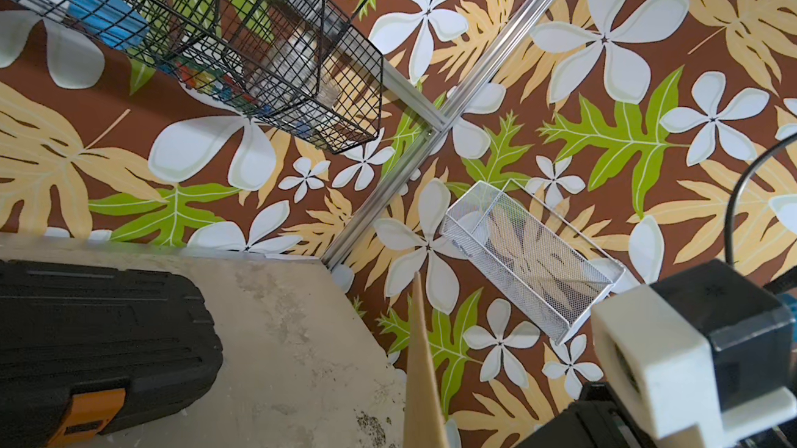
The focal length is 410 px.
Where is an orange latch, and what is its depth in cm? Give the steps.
Position in the image: (94, 408)
Edges: (56, 447), (108, 390)
Span in pixels = √((108 − 56)² + (447 − 390)²) = 77 px
Actual span ≈ 5.6 cm
Distance from the camera = focal length × actual span / span in pixels = 410 × 5.6 / 77 = 29.8 cm
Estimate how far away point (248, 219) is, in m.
0.67
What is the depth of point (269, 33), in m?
0.48
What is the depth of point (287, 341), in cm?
59.3
